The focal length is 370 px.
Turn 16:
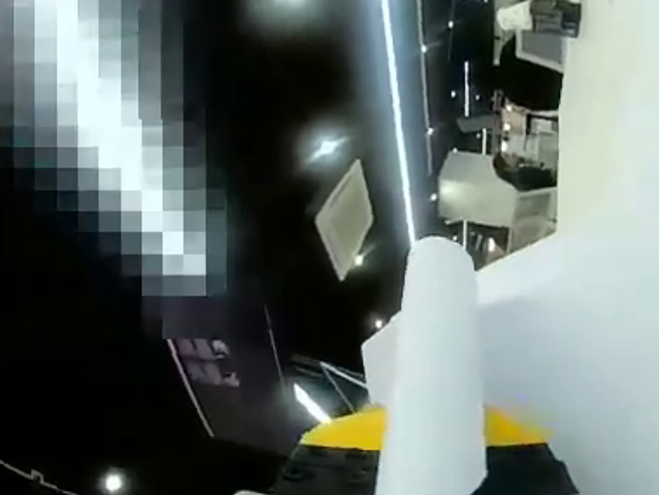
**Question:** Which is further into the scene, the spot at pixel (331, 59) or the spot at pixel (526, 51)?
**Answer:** the spot at pixel (331, 59)

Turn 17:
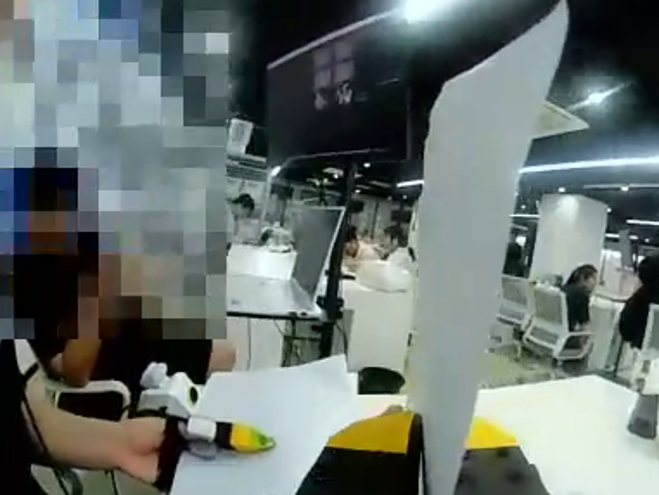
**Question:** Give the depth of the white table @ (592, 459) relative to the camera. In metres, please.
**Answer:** 0.45 m

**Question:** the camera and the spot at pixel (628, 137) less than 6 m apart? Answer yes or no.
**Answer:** yes

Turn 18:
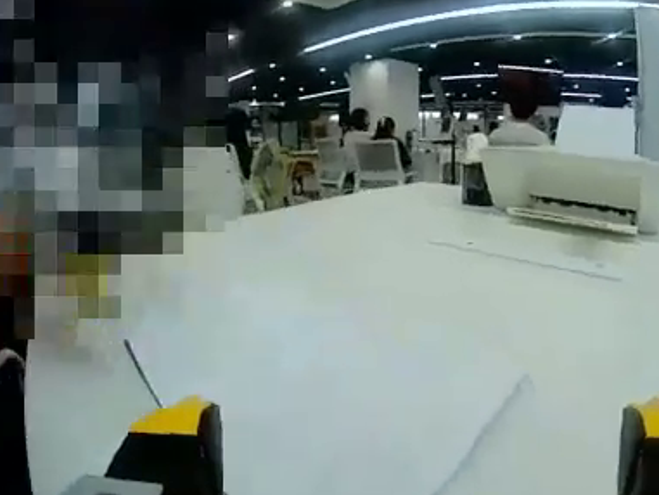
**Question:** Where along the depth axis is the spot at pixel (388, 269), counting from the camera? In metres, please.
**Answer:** 0.45 m

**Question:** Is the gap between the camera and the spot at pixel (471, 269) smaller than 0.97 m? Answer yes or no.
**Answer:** yes

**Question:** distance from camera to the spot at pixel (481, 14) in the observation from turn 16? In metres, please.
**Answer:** 2.48 m

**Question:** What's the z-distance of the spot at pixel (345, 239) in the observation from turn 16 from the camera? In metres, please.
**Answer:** 3.67 m

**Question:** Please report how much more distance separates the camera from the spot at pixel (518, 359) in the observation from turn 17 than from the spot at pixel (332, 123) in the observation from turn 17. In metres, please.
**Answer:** 2.38 m

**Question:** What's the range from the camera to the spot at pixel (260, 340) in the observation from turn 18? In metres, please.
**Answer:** 0.31 m

